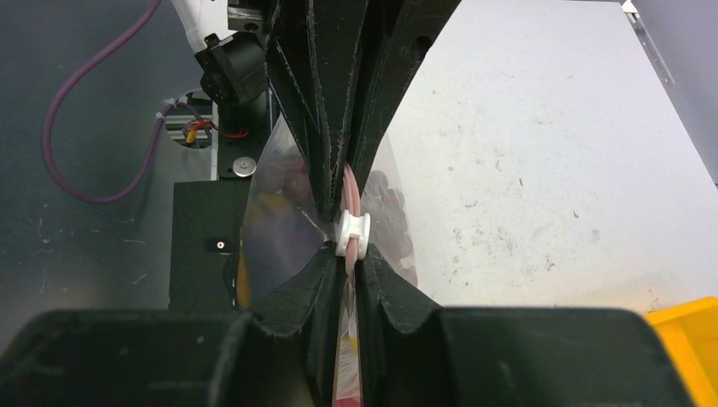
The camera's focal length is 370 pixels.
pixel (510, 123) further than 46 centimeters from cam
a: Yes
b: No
a
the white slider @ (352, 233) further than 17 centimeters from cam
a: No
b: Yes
a
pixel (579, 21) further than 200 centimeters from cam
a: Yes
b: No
b
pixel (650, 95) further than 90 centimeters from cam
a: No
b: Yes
a
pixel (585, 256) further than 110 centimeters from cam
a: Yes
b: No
b
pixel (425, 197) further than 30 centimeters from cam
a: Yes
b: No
a
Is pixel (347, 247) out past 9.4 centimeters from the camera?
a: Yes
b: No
a
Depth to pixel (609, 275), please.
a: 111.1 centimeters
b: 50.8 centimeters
b
